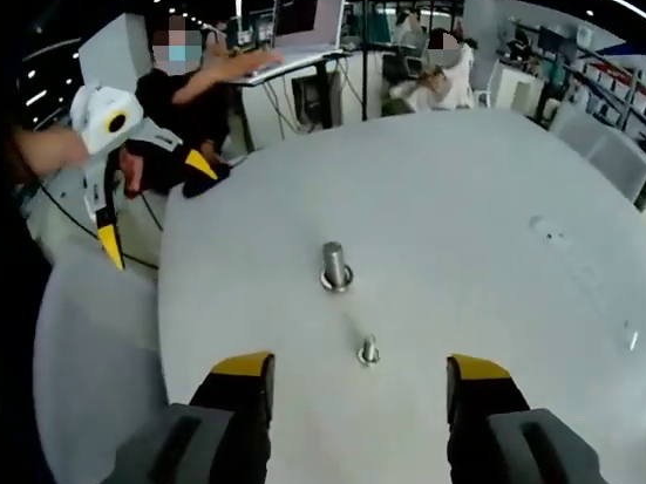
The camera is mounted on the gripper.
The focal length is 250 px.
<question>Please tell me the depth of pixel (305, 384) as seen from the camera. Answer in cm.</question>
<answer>21.2 centimetres</answer>
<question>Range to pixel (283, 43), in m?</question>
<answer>0.608 metres</answer>
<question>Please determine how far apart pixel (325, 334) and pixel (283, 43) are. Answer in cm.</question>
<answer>83.0 centimetres</answer>
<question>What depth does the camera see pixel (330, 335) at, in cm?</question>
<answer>24.3 centimetres</answer>
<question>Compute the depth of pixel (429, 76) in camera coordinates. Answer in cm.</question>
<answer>132.2 centimetres</answer>
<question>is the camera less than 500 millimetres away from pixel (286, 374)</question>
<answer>Yes</answer>
